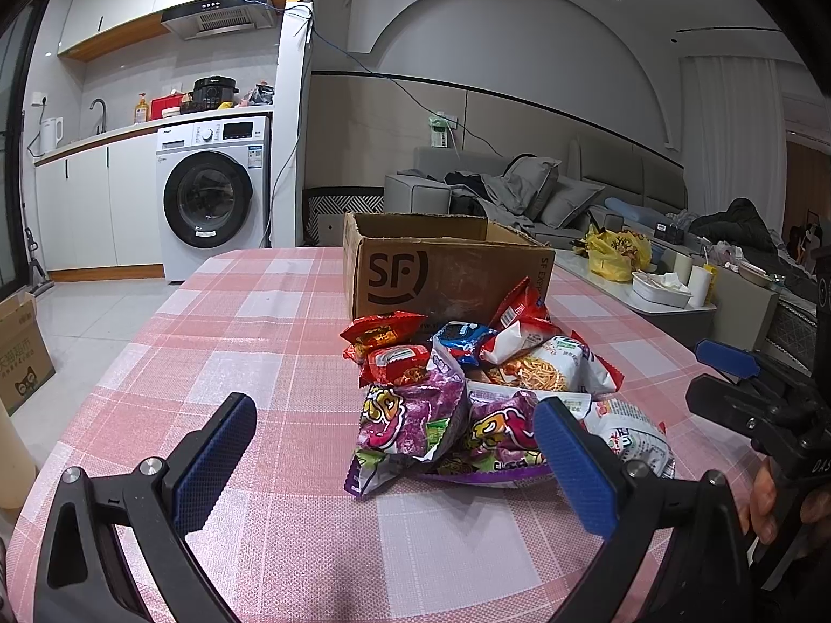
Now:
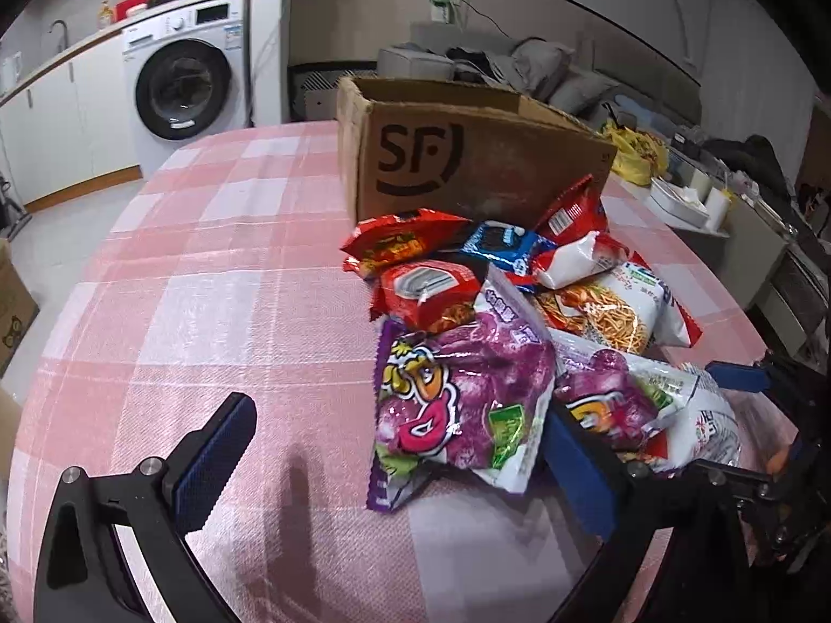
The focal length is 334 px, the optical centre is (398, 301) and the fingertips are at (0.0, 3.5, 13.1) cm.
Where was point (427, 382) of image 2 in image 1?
[389, 408]
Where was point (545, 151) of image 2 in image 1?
[490, 265]
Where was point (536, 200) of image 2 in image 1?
[489, 303]
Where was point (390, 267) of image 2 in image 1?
[374, 350]
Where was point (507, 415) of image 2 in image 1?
[438, 425]
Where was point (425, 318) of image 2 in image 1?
[390, 373]
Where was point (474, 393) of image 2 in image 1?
[416, 410]
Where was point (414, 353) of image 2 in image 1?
[382, 389]
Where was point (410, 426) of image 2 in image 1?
[376, 432]
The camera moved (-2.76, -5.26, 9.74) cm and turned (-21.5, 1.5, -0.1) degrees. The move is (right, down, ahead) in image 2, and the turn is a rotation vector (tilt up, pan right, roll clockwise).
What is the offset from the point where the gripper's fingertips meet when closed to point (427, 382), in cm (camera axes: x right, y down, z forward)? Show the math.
In image 1: (389, 408)
Lens distortion: small
With the camera's turn undone = (389, 408) rotated by (21.5, -1.5, 0.1) degrees = (381, 279)
Parallax in y = 279 - 382 = -103 px
Pixels from centre = 279 - 301 = -22 px
Depth = (focal length × move down - pixels from centre × move ahead) / parallax = (334 × (-5.26) - (-22) × 9.74) / (-103) = (-1756.84 - (-214.28)) / (-103) = -1542.56 / (-103) = 15.0 cm
Right of the camera = (x - centre x) × depth / focal length = (427 - 398) × 15.0 / 334 = 1.3 cm
Down from the camera = (y - centre y) × depth / focal length = (382 - 301) × 15.0 / 334 = 3.6 cm
Offset = (right, down, depth) - fingertips = (1.3, 3.6, 15.0) - (0.0, 3.5, 13.1) = (1.3, 0.1, 1.9) cm
Is that point where the fingertips would close? no
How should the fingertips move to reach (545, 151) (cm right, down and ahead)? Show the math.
In image 1: (490, 265)
Lens distortion: too large to triangulate
Depth ≈ 25.2 cm
Right of the camera ≈ 13.0 cm
Down from the camera ≈ -13.3 cm
Offset = (right, down, depth) - fingertips = (13.0, -13.3, 25.2) - (0.0, 3.5, 13.1) = (13.0, -16.8, 12.1) cm
Is that point where the fingertips would close? no
